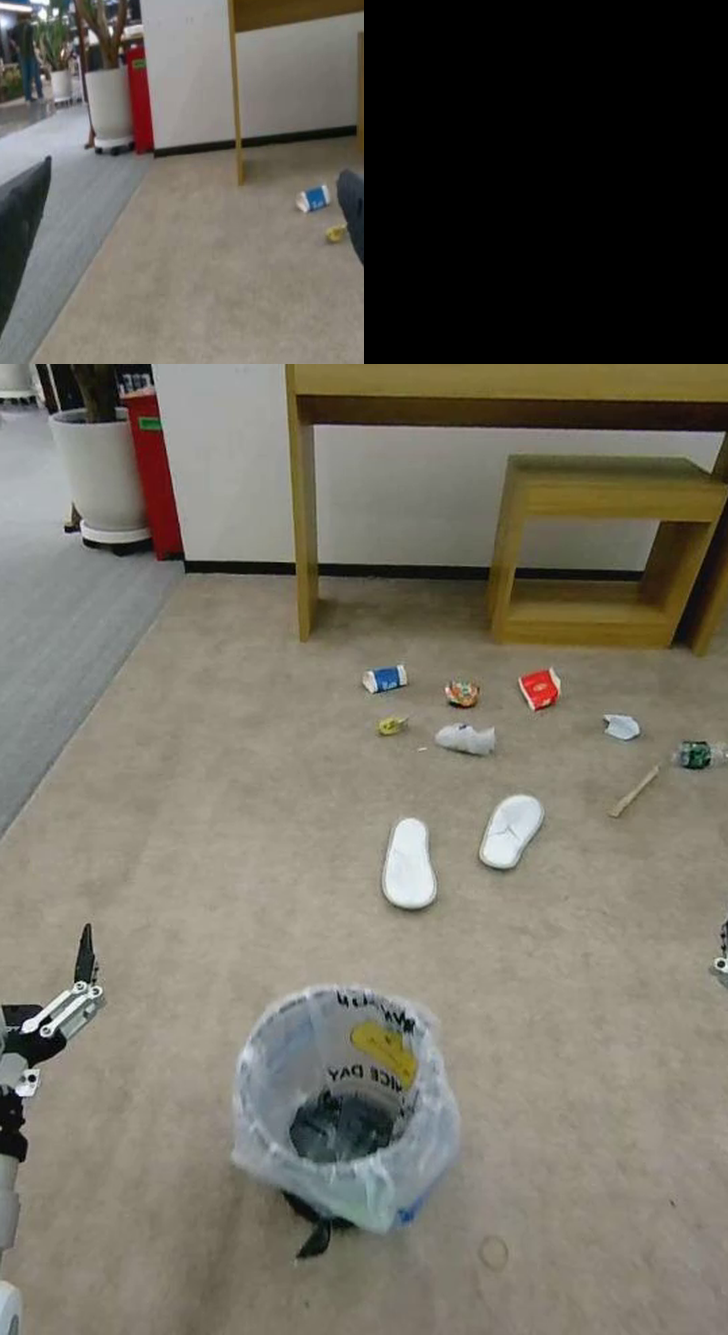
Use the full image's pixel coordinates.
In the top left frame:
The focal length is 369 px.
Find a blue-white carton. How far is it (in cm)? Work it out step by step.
Location: (313, 197)
Opposite edges: (295, 204), (328, 195)
Size in the image = √((328 - 295)² + (204 - 195)²) = 34 px
Real size ≈ 12.1 cm
Depth = focal length × real size / size in the image = 369 × 12.1 / 34 = 131.3 cm
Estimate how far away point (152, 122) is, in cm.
227.2
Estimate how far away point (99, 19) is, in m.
2.414
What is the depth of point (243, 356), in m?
0.762
